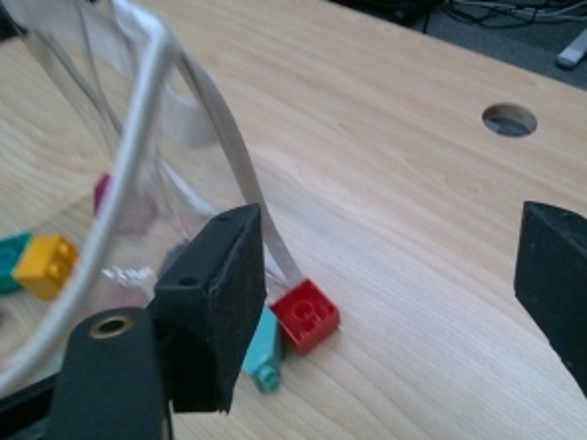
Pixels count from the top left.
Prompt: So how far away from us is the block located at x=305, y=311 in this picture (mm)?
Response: 266 mm

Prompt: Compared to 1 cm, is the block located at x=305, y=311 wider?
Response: yes

